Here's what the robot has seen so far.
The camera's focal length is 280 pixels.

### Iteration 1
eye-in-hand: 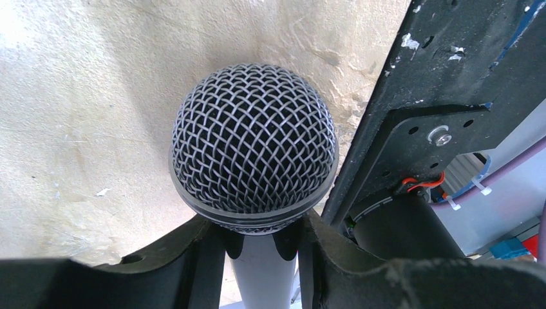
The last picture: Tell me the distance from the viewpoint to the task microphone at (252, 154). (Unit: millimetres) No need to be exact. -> approx. 83 millimeters

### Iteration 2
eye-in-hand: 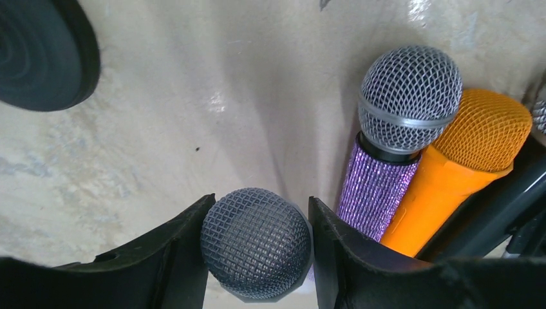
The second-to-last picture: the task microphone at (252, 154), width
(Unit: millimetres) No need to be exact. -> approx. 58 millimeters
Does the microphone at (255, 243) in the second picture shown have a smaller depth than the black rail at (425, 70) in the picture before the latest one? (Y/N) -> Y
